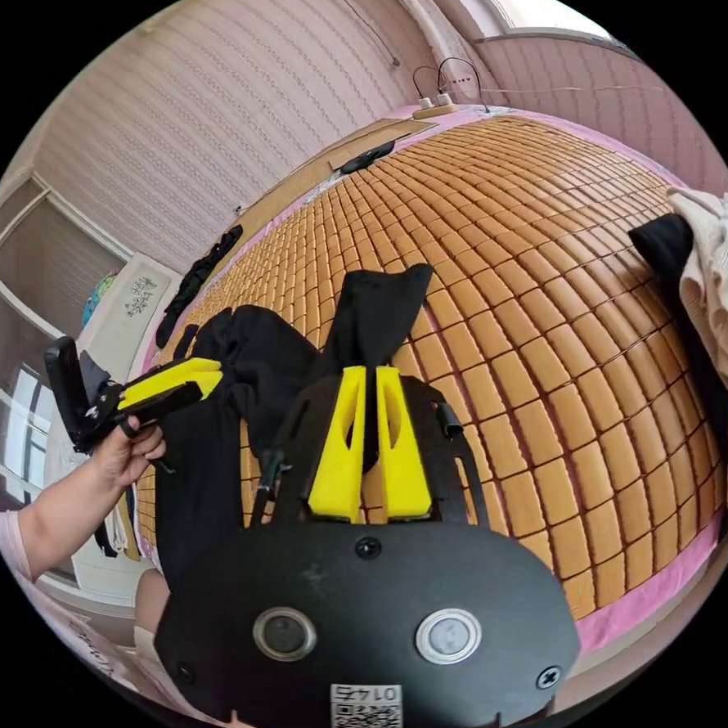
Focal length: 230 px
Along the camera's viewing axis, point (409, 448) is 74mm out.
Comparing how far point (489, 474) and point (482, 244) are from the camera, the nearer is point (489, 474).
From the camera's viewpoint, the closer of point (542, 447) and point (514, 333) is point (542, 447).
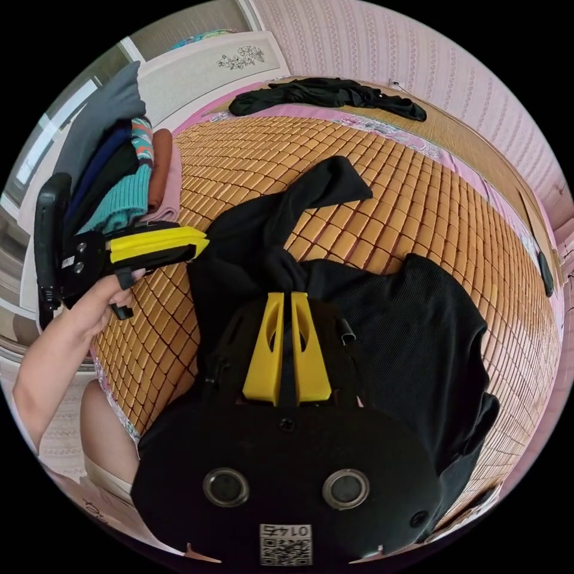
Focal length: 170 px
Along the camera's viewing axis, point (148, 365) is 221mm out.
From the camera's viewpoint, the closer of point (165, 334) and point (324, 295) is point (324, 295).
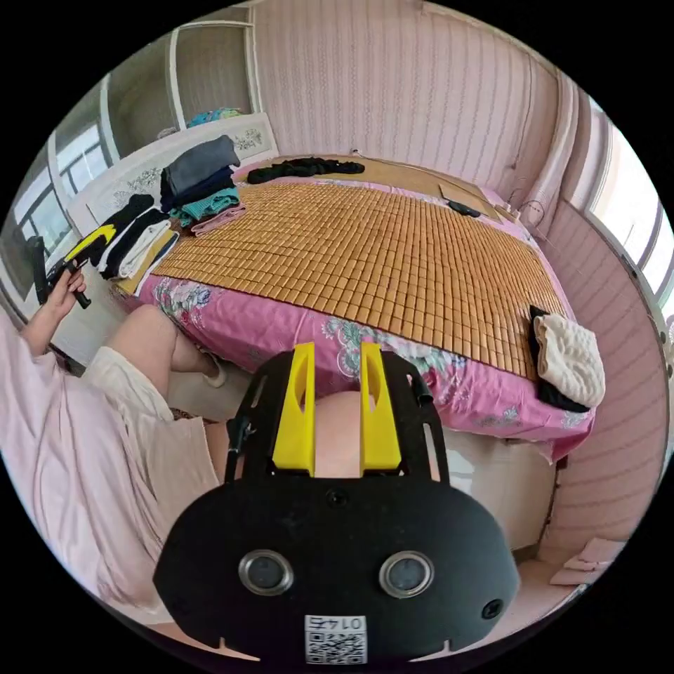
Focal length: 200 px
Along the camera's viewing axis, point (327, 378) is 397mm out.
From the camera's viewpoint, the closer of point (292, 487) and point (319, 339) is point (292, 487).
